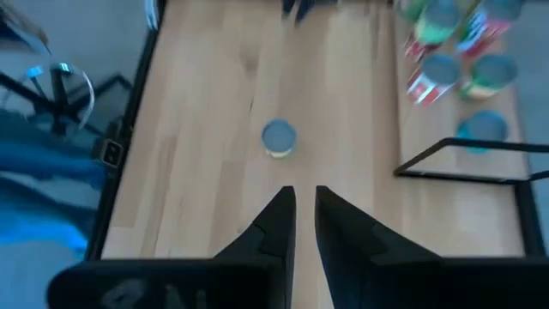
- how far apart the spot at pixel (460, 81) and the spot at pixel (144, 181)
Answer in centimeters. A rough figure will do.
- 62cm.
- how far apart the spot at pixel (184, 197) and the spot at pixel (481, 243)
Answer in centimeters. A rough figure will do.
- 52cm.
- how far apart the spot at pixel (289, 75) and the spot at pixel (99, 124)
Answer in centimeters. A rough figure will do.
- 129cm.
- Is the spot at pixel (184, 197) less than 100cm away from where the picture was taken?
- Yep.
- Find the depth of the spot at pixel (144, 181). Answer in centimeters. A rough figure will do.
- 53cm.
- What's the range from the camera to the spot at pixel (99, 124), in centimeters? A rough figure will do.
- 145cm.
